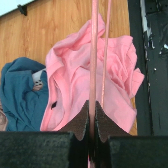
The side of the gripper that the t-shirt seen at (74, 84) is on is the left.
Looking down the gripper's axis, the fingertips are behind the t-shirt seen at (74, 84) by 13.7 centimetres.
